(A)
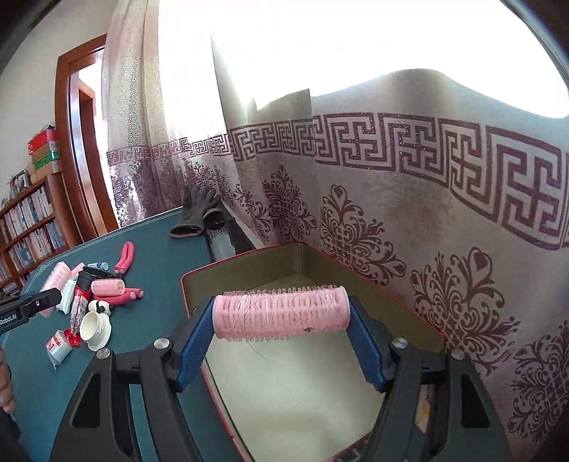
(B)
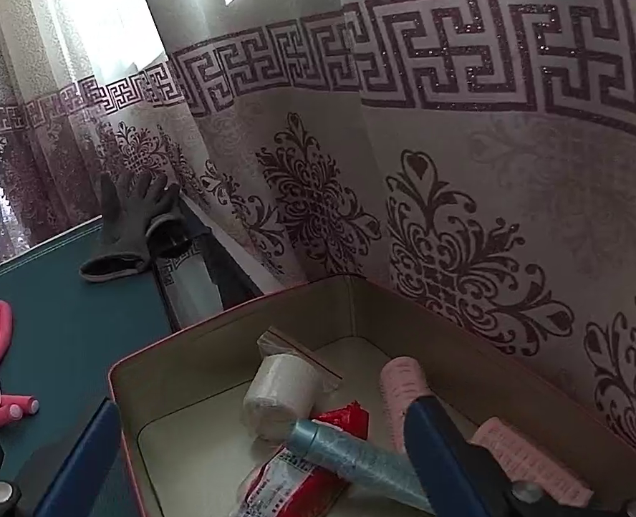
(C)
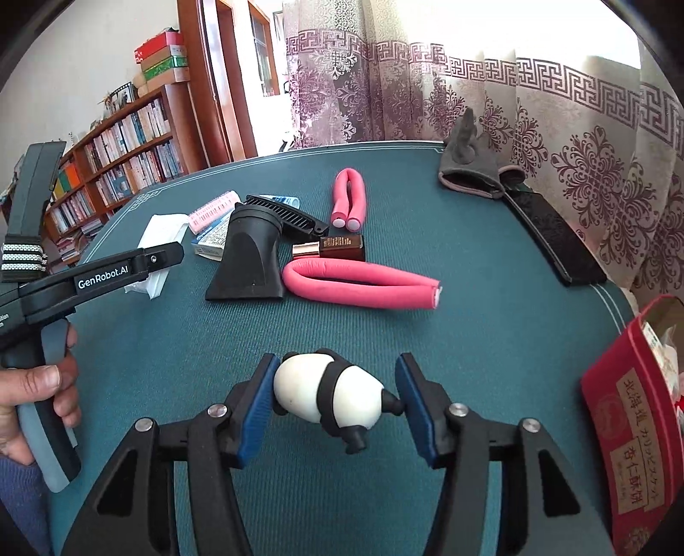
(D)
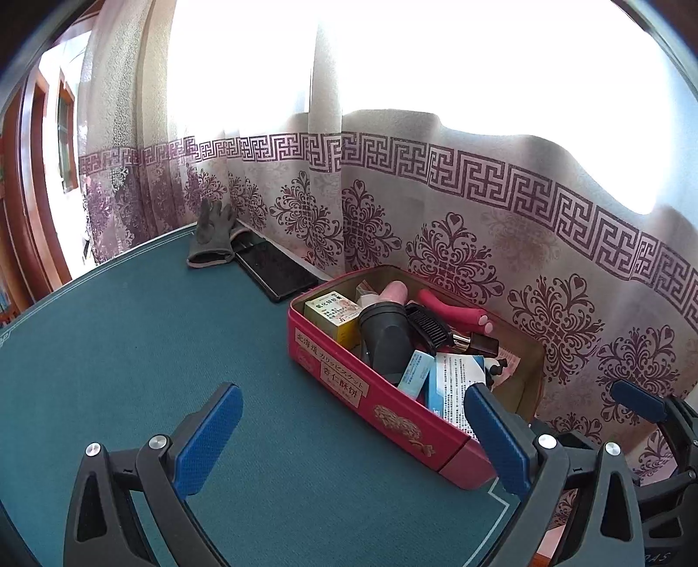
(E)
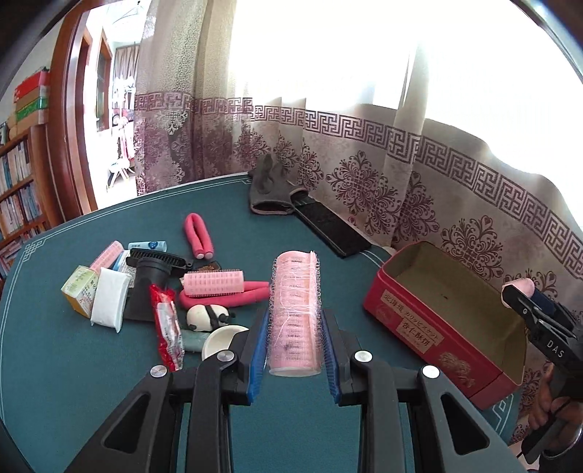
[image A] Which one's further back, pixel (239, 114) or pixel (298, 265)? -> pixel (298, 265)
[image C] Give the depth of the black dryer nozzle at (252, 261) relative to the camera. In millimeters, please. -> 195
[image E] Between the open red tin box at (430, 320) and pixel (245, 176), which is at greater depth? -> pixel (245, 176)
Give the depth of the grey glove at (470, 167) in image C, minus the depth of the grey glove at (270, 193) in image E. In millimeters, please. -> -175
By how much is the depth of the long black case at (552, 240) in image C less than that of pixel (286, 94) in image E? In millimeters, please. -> 278
